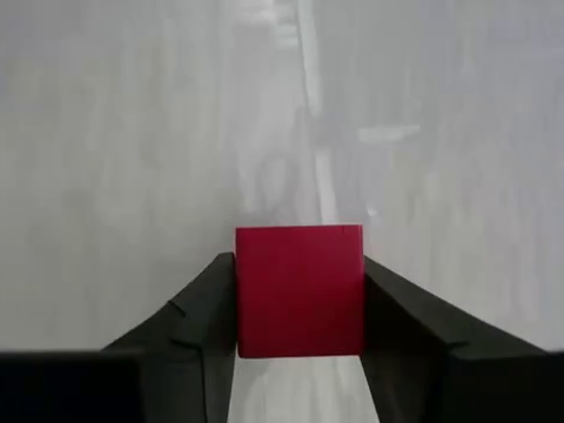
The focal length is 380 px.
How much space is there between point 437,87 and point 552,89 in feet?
0.187

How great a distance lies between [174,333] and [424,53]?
18.4 cm

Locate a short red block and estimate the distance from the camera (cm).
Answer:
(299,291), 8.7 cm

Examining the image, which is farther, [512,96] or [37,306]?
[512,96]

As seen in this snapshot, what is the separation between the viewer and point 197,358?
6.1 cm

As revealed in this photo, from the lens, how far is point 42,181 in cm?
17.1

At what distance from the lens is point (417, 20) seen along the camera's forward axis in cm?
19.3

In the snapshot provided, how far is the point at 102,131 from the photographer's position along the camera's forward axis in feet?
0.575

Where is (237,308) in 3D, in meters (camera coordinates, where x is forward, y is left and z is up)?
(0.092, 0.011, -0.024)

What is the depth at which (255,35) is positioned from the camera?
186 millimetres

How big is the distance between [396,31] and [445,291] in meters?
0.128

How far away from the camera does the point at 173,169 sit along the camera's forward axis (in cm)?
17.7

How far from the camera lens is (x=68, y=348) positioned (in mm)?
166

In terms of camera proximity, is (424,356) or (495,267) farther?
(495,267)

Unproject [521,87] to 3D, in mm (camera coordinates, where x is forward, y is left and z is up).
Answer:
(195, -116, 60)

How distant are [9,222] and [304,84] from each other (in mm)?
154

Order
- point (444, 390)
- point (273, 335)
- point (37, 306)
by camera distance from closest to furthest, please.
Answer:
1. point (444, 390)
2. point (273, 335)
3. point (37, 306)

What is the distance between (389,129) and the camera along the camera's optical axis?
18.7cm
